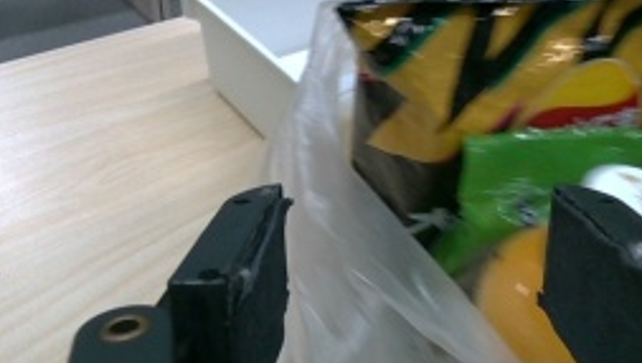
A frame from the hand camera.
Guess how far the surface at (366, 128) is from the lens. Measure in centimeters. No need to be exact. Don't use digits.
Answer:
nineteen centimetres
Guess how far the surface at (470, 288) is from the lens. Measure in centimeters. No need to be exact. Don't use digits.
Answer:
eighteen centimetres
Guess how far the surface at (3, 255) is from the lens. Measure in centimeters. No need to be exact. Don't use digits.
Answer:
thirty-one centimetres
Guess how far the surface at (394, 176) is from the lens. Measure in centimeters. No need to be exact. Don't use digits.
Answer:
nineteen centimetres
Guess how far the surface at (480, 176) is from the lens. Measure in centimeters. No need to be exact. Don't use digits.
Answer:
eighteen centimetres
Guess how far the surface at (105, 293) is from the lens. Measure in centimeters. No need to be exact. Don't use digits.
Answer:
thirty centimetres
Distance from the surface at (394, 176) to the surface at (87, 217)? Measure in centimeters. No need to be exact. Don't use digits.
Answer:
twenty-two centimetres
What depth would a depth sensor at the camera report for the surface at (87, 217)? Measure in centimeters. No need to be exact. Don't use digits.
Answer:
thirty-four centimetres
